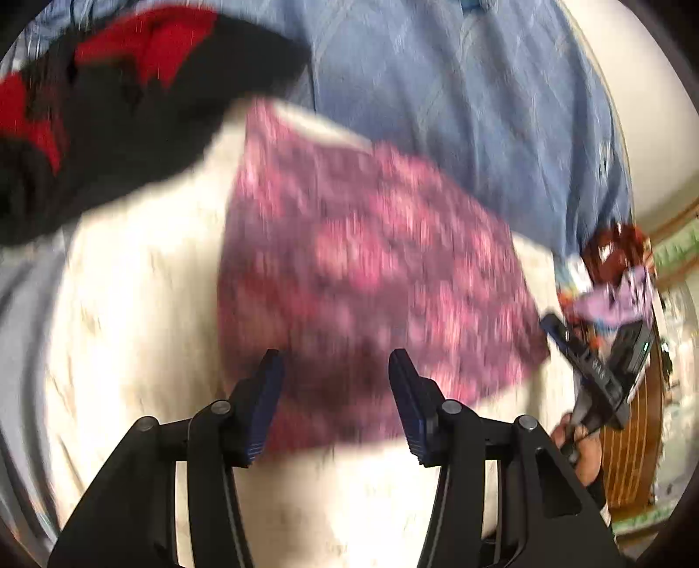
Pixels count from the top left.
Prompt: Order the point at (x=226, y=158) and the point at (x=176, y=383) by distance to the camera: which is closest?
Response: the point at (x=176, y=383)

Prompt: Camera-wise, the point at (x=185, y=300) or the point at (x=512, y=301), which is closer?
Response: the point at (x=185, y=300)

Prompt: Which is more close to camera, the point at (x=193, y=365) or the point at (x=374, y=348)?
Response: the point at (x=193, y=365)

Prompt: Does the point at (x=319, y=209) lie beyond 40 cm of the camera?
Response: no

